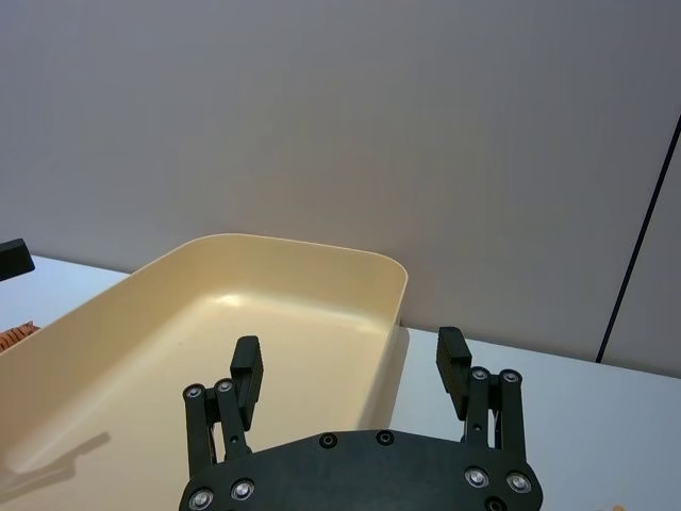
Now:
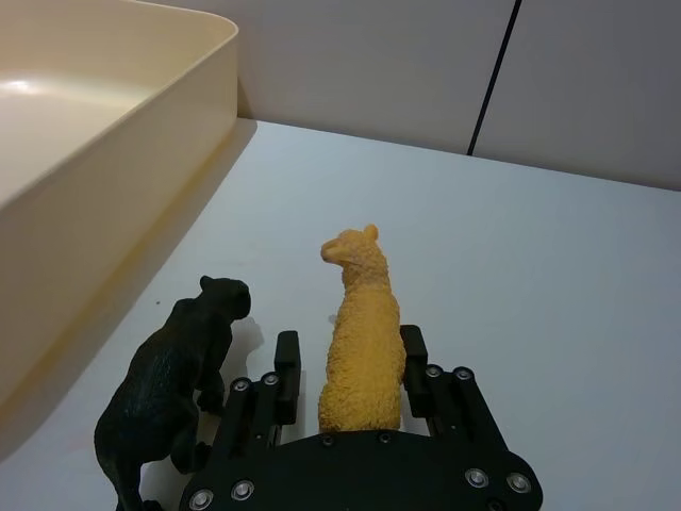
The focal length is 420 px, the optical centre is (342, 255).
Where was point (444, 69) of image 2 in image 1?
[571, 293]
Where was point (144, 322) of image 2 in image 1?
out of view
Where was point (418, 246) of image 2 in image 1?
[578, 467]
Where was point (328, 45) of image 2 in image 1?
[471, 274]
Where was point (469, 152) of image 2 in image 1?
[598, 359]
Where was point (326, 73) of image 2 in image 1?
[468, 293]
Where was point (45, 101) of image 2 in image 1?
[245, 311]
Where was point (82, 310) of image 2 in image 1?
out of view
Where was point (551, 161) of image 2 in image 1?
out of view
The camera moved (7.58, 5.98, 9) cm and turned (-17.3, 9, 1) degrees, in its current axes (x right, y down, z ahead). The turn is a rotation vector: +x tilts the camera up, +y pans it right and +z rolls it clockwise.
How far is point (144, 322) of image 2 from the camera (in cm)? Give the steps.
Same point in image 1: out of view, so can't triangulate
Depth ≈ 20.7 cm
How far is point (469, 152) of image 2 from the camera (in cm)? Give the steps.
Same point in image 1: (598, 359)
Lens distortion: small
With the camera's turn undone = (598, 359) rotated by (17.3, -9, -1) degrees = (510, 224)
Parallax in y = 224 - 152 = 72 px
Pixels from centre = 224 - 255 = -31 px
Depth = (focal length × move down - pixels from centre × move ahead) / parallax = (420 × 5.98 - (-31) × 9) / 72 = (2511.6 - (-279)) / 72 = 2790.6 / 72 = 38.8 cm
